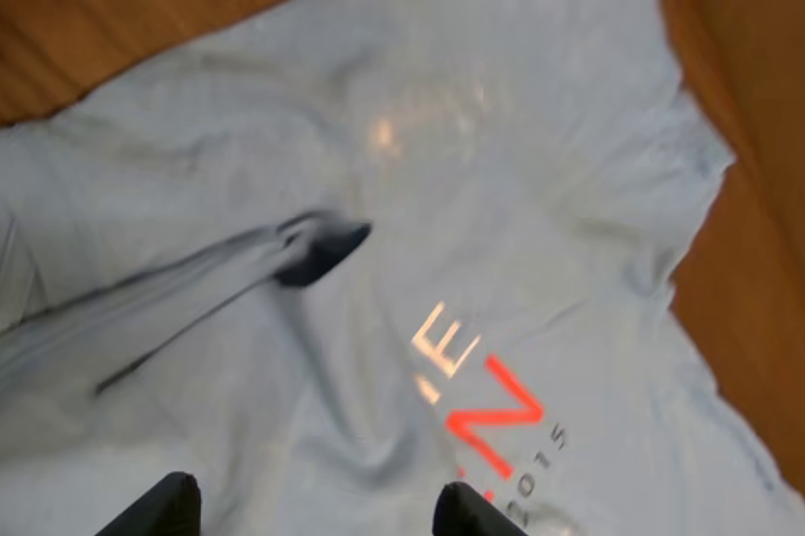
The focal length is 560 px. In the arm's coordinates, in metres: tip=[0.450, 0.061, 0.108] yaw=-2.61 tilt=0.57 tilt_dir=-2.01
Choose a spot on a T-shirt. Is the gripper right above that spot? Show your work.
T-shirt: pixel (484, 126)
Where the gripper would land: (166, 357)
Offset right in the image ≈ 0.143 m
Offset up in the image ≈ 0.092 m
Image right, in the arm's axes = (cos(yaw), sin(yaw)) = (cos(-2.61), sin(-2.61)) = (-0.862, -0.507)
Image up, in the arm's axes = (-sin(yaw), cos(yaw)) = (0.507, -0.862)
Move = offset right × image right + offset up × image up = 0.143 × (-0.862, -0.507) + 0.092 × (0.507, -0.862) = (-0.077, -0.152) m
Goal = tip + move = (0.450, 0.061) + (-0.077, -0.152) = (0.373, -0.091) m
Distance to move = √((-0.077)² + (-0.152)²) = 0.170 m
Lined up (within 0.02 m)? 0.170 ≥ 0.02, so no
